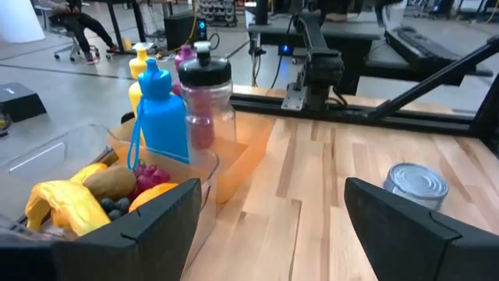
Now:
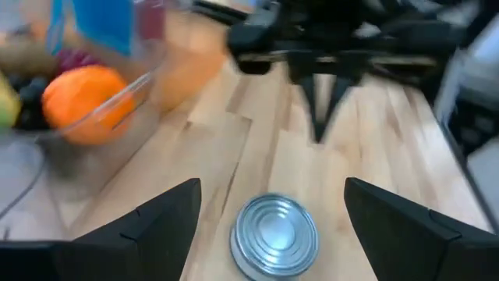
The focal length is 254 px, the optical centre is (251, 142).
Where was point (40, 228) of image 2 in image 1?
out of view
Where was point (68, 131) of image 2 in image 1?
hidden
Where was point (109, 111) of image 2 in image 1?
hidden
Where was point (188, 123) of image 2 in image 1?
[242, 214]
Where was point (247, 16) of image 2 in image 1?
[283, 99]
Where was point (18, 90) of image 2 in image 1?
[108, 212]
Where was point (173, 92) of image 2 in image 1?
[226, 187]
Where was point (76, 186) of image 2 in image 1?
out of view
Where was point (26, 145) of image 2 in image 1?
hidden
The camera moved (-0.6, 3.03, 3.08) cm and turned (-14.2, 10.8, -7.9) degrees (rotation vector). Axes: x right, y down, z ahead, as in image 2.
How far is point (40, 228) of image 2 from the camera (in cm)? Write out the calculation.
Match in image 1: out of view, so can't triangulate
Depth by eye ≈ 22.1 cm
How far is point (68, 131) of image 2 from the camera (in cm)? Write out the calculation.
Match in image 1: hidden, so can't triangulate
Depth by eye ≈ 17.8 cm
